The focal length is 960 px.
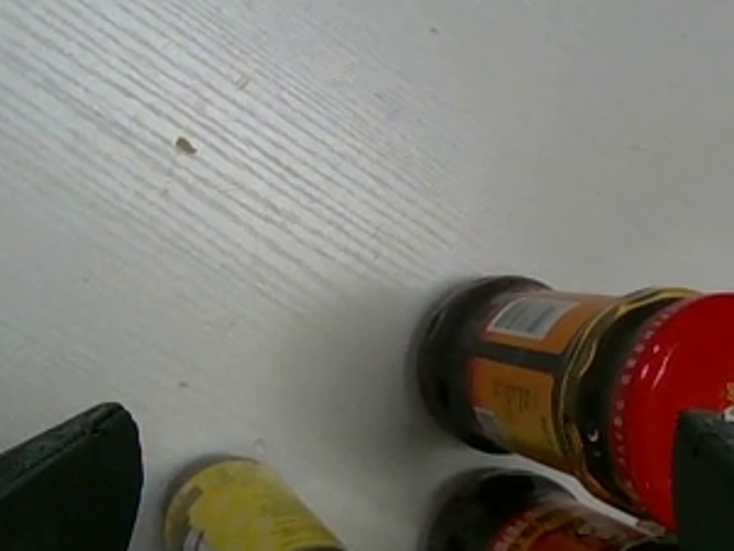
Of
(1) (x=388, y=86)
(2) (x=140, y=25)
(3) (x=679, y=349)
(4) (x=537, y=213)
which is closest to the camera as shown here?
(3) (x=679, y=349)

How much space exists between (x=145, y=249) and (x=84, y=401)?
0.053m

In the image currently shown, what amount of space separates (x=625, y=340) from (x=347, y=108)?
0.471ft

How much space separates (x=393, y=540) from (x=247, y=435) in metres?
0.071

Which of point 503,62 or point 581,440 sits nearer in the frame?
point 581,440

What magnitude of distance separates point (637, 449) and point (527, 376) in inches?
2.13

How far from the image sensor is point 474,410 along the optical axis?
1.044 ft

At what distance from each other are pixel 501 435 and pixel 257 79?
14.5 centimetres

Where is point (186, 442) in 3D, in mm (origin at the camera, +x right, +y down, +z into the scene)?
(-61, 57, 326)

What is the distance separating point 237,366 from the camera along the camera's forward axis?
1.089 ft

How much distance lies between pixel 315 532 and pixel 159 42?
0.547ft

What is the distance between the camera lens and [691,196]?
401 millimetres

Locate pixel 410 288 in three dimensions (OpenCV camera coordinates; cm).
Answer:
(1.7, 0.5, 35.4)

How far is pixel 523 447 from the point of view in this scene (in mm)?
298

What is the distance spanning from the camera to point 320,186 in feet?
1.117

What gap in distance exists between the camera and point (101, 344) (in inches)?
12.41

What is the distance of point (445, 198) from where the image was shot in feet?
1.176

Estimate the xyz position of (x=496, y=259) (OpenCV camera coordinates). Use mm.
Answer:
(50, -6, 368)

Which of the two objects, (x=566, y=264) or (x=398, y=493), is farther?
(x=566, y=264)

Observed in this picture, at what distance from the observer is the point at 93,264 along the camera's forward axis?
0.314m

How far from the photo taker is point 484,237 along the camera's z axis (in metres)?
0.365

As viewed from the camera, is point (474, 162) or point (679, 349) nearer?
point (679, 349)

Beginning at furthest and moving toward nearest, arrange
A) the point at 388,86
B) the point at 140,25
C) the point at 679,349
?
1. the point at 388,86
2. the point at 140,25
3. the point at 679,349
